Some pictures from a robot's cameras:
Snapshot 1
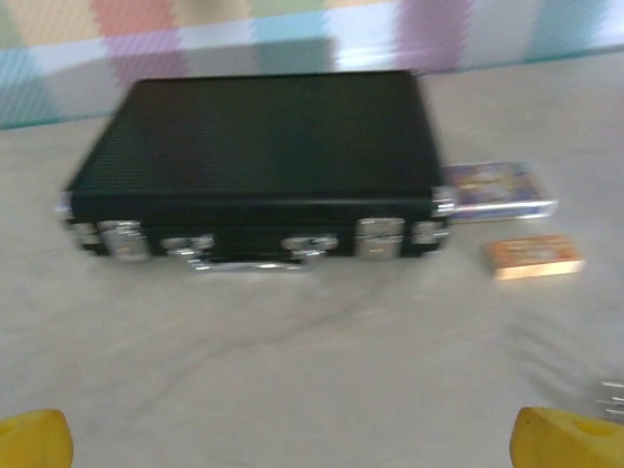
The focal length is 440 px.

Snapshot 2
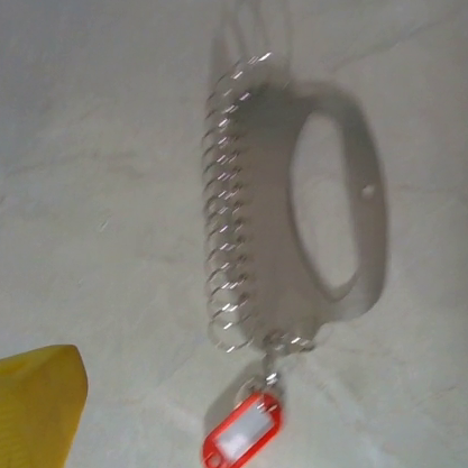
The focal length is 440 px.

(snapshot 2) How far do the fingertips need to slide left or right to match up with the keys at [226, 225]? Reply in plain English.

I'd say 4.2 cm to the left.

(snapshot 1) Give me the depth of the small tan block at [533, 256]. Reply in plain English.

Roughly 33.0 cm from the viewpoint.

